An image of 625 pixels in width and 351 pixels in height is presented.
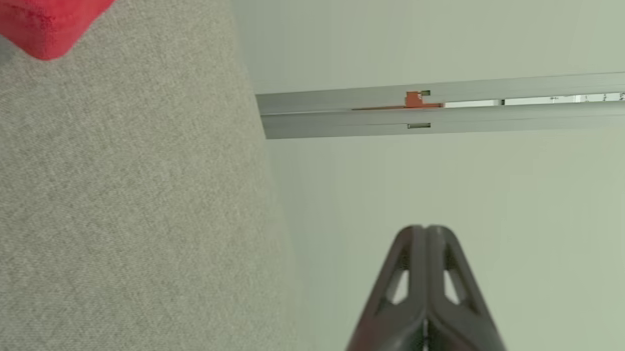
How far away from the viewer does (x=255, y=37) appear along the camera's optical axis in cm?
71.9

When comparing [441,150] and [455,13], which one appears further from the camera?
[441,150]

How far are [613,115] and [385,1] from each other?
357 millimetres

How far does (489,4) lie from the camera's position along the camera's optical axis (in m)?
0.626

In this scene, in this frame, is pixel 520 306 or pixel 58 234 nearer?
pixel 58 234

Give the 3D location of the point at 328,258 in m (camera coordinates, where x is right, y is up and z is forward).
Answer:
(0.027, -0.144, 0.851)

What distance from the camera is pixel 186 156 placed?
298mm

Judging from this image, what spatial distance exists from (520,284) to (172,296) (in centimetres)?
68.0

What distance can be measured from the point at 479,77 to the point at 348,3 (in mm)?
204

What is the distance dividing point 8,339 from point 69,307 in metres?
0.027

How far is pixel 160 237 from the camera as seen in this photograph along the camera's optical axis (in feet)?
0.876

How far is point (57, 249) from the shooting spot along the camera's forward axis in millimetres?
205

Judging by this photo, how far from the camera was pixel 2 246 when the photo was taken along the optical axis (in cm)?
18.4

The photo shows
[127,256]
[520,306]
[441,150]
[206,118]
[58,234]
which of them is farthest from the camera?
[520,306]

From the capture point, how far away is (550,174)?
0.697 meters

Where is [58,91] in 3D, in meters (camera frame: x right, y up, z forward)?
(-0.097, 0.032, 0.213)

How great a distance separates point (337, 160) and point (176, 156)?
0.498 meters

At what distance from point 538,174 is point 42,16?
0.685m

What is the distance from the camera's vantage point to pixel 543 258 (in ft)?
2.486

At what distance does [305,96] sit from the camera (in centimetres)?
74.3

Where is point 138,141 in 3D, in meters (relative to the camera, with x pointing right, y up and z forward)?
(-0.082, 0.016, 0.256)

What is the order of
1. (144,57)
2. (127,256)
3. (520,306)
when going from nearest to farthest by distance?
(127,256) → (144,57) → (520,306)
